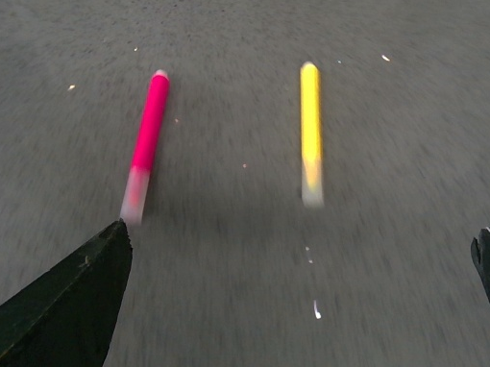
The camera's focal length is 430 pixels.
* **hand lateral shift for the yellow marker at pixel (311, 116):** Right: 3 centimeters
* **remaining stroke from fingertips to the pink pen at pixel (159, 84):** 29 centimeters
* **TCP lateral offset to the pink pen at pixel (159, 84):** Left: 10 centimeters
